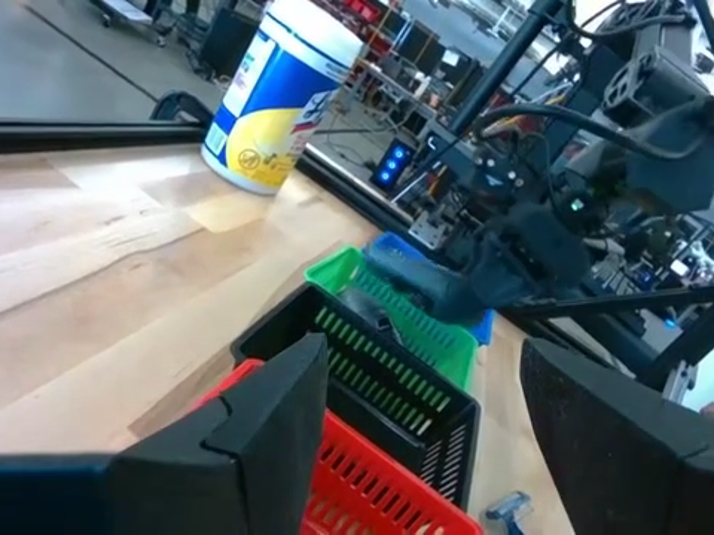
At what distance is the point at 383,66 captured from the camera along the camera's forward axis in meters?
4.188

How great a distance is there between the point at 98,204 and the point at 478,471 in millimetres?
403

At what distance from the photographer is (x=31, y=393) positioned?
256 millimetres

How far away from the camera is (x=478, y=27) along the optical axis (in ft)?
12.712

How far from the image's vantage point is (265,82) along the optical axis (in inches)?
22.39

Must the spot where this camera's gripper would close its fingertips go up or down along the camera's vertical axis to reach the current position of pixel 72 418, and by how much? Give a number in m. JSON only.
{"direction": "down", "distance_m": 0.059}

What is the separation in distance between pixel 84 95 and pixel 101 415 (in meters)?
2.741

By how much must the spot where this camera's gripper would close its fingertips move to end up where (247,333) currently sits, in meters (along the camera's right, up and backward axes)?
(-0.080, -0.019, -0.180)

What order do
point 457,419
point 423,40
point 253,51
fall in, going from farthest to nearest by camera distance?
point 423,40, point 253,51, point 457,419

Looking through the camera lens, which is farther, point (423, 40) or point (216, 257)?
point (423, 40)

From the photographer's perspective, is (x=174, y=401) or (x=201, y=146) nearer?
(x=174, y=401)

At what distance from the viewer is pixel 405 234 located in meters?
0.807

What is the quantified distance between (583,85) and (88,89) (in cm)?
269.8

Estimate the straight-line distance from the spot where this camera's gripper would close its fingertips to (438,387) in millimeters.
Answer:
272

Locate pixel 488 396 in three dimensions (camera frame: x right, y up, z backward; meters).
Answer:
(0.151, -0.147, -0.542)

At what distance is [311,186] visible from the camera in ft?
2.486

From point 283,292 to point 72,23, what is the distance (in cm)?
358.7

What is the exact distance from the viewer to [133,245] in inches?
15.72

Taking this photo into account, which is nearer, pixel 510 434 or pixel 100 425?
pixel 100 425

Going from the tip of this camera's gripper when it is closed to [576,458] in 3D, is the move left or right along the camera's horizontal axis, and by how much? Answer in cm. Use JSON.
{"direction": "right", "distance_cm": 2.2}

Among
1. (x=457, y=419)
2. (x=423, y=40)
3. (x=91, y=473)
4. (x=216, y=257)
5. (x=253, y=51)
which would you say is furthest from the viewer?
(x=423, y=40)

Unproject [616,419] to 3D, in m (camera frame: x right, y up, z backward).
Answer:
(0.038, -0.022, -0.068)

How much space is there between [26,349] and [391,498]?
21.7 centimetres

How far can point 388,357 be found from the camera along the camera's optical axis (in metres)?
0.372

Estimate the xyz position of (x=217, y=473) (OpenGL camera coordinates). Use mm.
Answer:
(-15, -23, -54)

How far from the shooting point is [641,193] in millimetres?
327

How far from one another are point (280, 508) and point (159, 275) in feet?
1.142
